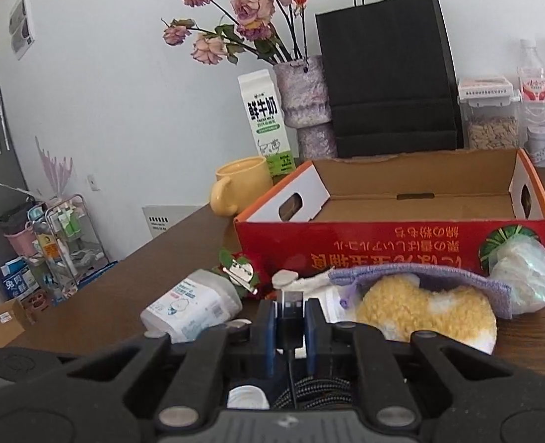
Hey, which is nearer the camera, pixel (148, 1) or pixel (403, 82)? pixel (403, 82)
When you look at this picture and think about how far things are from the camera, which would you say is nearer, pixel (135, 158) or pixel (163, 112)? pixel (163, 112)
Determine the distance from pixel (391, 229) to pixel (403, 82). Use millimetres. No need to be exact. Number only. 422
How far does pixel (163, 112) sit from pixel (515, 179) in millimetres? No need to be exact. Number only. 1085
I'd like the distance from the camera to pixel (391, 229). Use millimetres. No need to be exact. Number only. 320
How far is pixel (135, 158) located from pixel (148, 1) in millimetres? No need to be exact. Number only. 614
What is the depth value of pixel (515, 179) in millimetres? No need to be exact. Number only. 413
